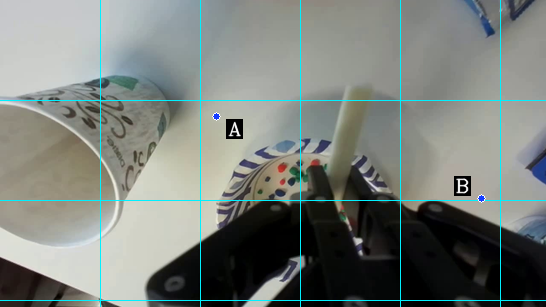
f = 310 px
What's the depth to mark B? I'd estimate 284 mm.
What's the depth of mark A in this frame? Around 261 mm.
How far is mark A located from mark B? About 248 mm apart.
